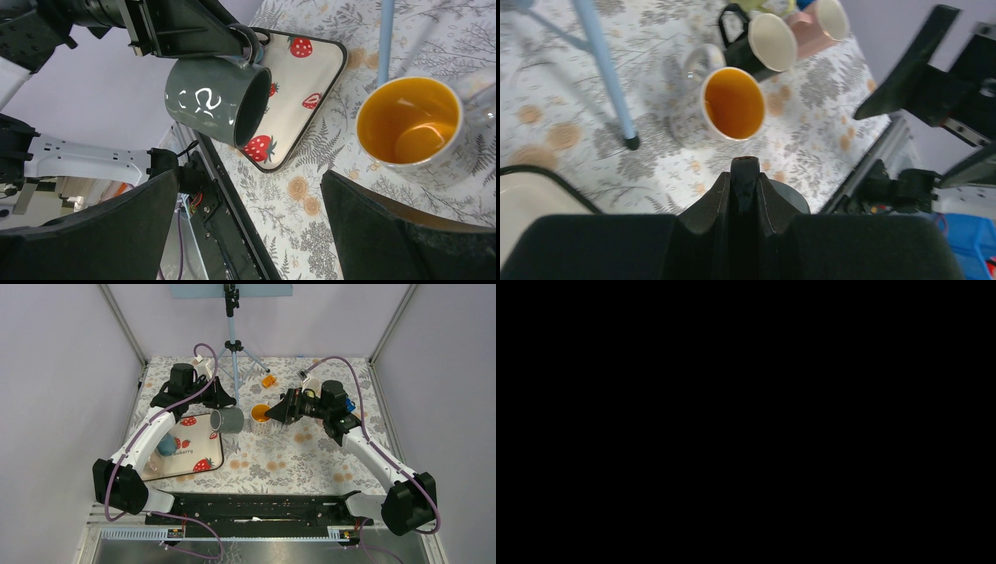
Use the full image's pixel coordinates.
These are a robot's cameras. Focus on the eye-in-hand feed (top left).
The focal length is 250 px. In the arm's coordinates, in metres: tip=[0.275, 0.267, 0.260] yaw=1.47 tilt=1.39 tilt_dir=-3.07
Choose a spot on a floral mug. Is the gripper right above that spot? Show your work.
Floral mug: at (409, 125)
Where the gripper would land: (395, 219)
Error right in the image ≈ 0.050 m
Error up in the image ≈ 0.104 m
Image right, in the arm's axes = (cos(yaw), sin(yaw)) = (cos(1.47), sin(1.47)) = (0.101, 0.995)
Image up, in the arm's axes = (-sin(yaw), cos(yaw)) = (-0.995, 0.101)
Move = error right × image right + error up × image up = 0.050 × (0.101, 0.995) + 0.104 × (-0.995, 0.101) = (-0.098, 0.060) m
New position = tip + move = (0.275, 0.267) + (-0.098, 0.060) = (0.177, 0.327) m
Distance to move = √((-0.098)² + 0.060²) = 0.115 m
Lined up (within 0.02 m)? 0.115 ≥ 0.02, so no
